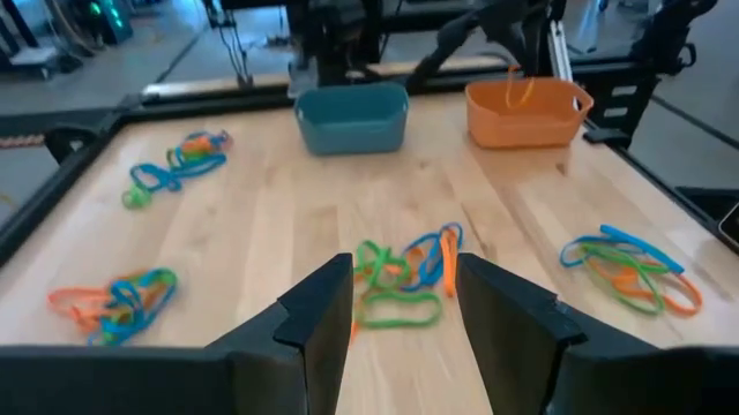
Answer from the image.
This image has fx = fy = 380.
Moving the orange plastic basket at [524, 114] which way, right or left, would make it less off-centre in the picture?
left
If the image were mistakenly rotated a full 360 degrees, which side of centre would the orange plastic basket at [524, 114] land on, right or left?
right
